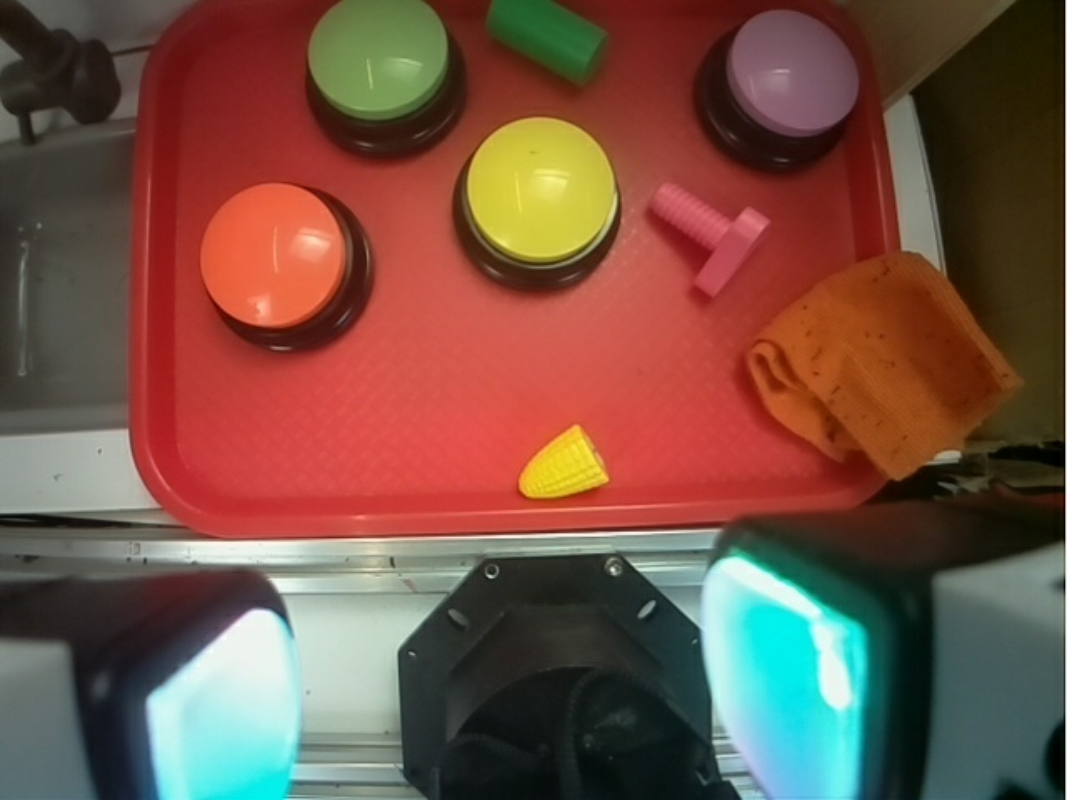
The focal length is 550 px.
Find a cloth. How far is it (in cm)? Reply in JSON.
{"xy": [881, 360], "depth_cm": 26.2}
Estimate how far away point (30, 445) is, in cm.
30.2
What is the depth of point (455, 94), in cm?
28.2
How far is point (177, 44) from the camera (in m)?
0.292
